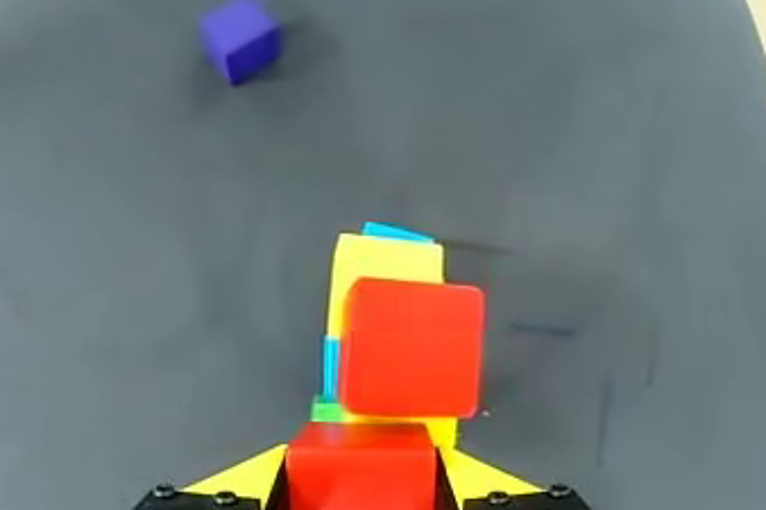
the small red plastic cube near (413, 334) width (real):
3 cm
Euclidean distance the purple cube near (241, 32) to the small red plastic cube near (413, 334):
18 cm
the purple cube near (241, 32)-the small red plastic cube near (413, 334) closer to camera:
the small red plastic cube
